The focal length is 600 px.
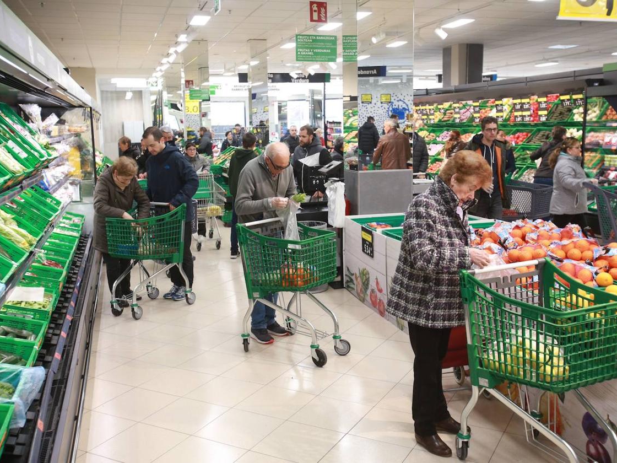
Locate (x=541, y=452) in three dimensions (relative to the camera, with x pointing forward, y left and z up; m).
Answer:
(3.21, -1.23, -1.17)

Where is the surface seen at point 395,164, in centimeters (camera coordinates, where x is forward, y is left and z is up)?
(668, -96, 74)

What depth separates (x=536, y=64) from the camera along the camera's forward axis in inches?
933

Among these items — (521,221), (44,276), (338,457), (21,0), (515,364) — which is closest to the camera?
(515,364)

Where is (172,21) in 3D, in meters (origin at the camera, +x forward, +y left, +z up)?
(12.70, 2.87, 4.43)

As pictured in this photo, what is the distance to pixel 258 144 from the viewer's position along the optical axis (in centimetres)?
1688

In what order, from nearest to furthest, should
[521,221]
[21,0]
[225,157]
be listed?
[521,221] < [21,0] < [225,157]

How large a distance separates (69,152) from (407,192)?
3.93m

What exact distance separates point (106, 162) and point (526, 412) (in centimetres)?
1091

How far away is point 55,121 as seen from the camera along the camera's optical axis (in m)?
6.51

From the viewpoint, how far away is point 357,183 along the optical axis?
6.48 metres

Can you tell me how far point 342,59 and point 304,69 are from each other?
1353cm

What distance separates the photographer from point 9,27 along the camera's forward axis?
2420 mm

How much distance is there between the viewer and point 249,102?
1725cm

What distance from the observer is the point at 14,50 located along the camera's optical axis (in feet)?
8.07

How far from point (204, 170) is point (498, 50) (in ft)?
41.1

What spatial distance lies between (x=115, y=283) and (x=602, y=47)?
1780cm

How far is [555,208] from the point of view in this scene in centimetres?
756

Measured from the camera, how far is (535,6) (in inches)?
471

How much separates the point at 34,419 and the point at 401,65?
5.91m

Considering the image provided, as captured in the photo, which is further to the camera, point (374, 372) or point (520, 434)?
point (374, 372)

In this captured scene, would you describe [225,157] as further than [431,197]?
Yes

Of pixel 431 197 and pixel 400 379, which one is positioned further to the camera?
pixel 400 379
